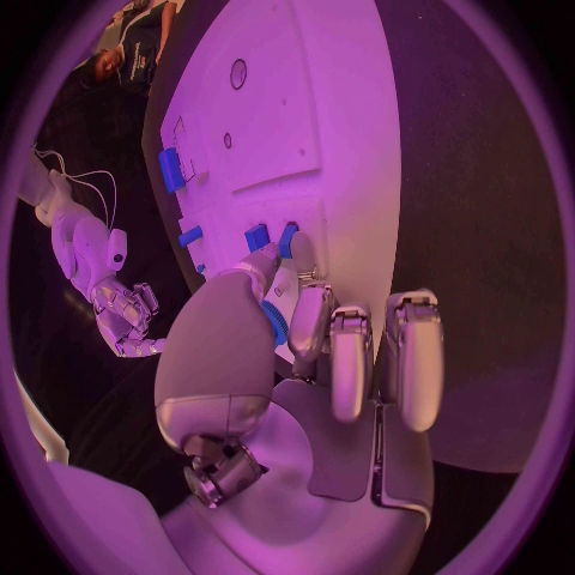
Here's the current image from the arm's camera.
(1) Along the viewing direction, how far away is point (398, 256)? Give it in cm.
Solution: 9.3 cm
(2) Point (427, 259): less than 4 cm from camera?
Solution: no
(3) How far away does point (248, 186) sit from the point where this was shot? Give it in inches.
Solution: 5.3 in
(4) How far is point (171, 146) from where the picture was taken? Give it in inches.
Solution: 7.8 in
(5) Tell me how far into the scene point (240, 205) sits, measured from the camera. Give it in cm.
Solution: 16.2 cm
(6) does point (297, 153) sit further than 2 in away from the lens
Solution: yes
